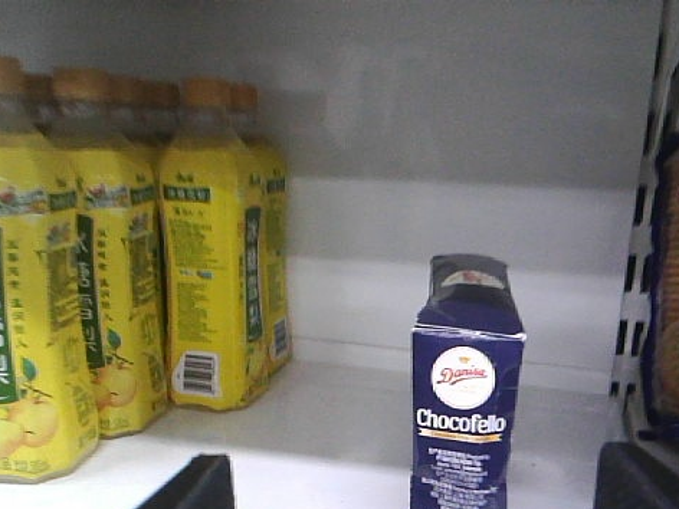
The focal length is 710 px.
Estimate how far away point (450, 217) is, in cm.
53.8
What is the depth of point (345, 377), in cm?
56.5
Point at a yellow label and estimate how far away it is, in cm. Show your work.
Position in the image: (25, 410)
Opposite edges: (4, 137), (30, 481)
Apparent size = sqrt((30 - 4)^2 + (481 - 137)^2) = 345 px
True size ≈ 17.6 cm
Depth = focal length * true size / apparent size = 710 * 17.6 / 345 = 36.2 cm
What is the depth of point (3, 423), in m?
0.367
